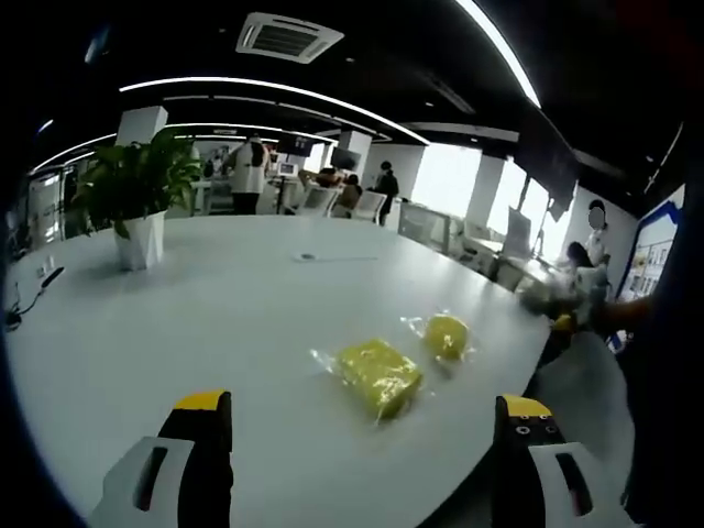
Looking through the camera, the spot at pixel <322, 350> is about 32 cm away.
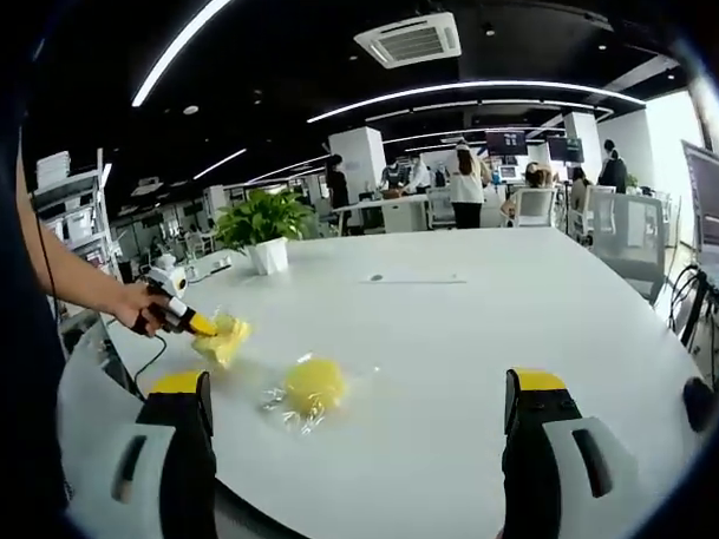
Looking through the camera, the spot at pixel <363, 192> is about 539 cm away.
